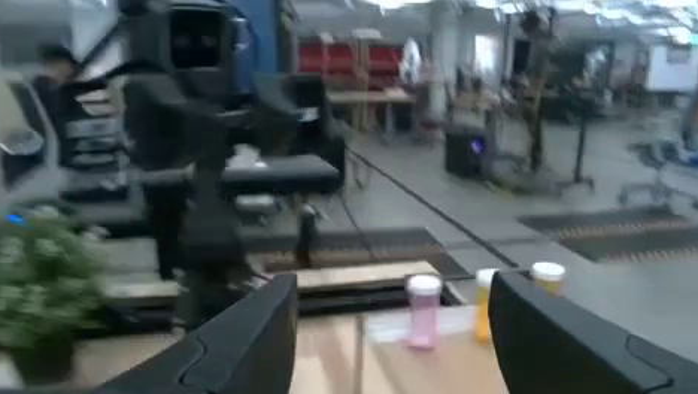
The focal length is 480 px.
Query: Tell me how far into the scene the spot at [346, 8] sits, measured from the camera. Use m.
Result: 5.029 m
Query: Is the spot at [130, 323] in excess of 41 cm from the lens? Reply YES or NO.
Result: YES
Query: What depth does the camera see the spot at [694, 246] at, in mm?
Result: 3426 mm
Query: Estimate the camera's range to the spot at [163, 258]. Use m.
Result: 1.075 m
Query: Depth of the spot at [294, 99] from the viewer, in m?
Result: 0.368 m
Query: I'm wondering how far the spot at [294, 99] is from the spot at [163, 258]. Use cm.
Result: 82.8 cm
